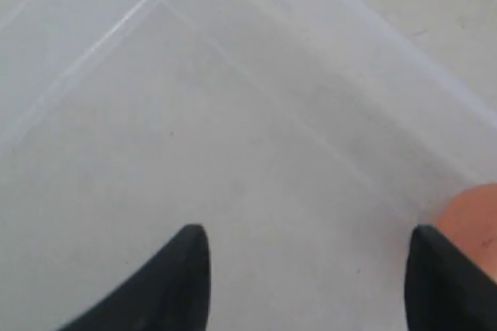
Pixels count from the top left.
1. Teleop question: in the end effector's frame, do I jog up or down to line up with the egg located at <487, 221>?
Down
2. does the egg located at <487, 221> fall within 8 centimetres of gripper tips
No
